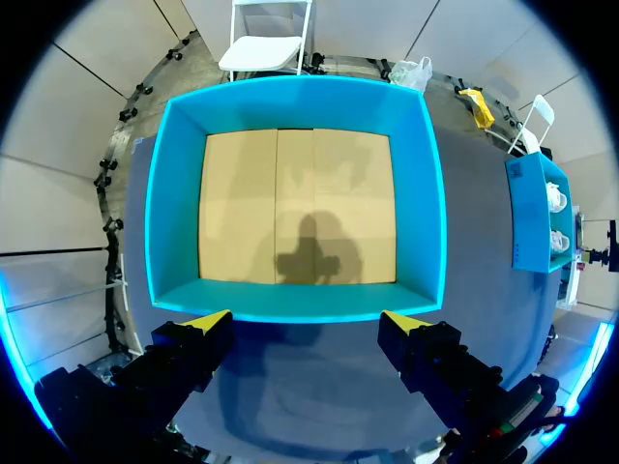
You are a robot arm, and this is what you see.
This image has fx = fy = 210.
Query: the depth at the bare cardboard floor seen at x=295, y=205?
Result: 33.9 cm
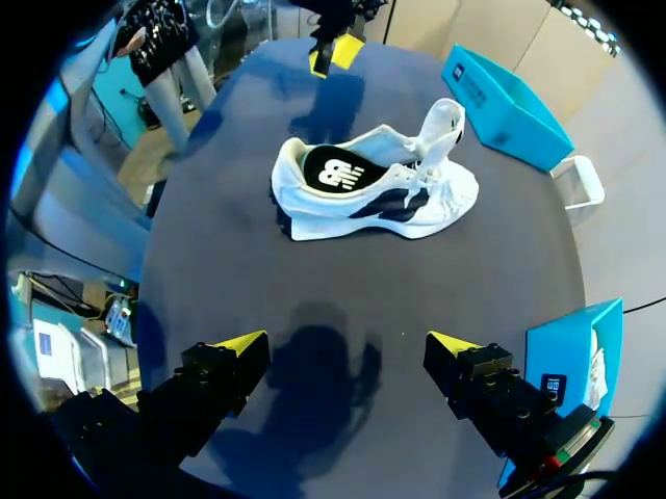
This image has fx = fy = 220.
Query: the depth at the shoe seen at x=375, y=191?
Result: 20.6 cm
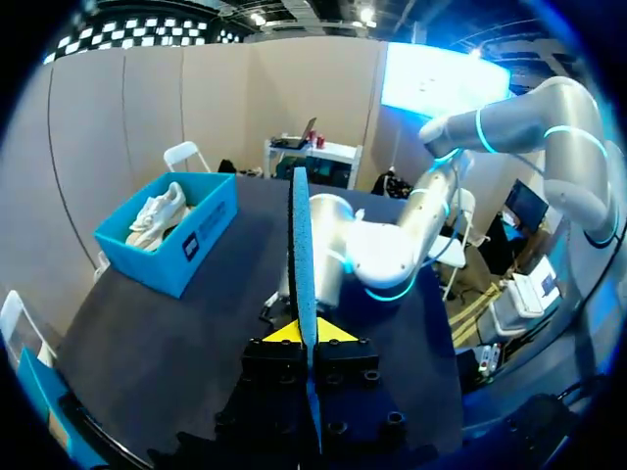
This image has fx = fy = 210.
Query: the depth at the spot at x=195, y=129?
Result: 187.3 cm
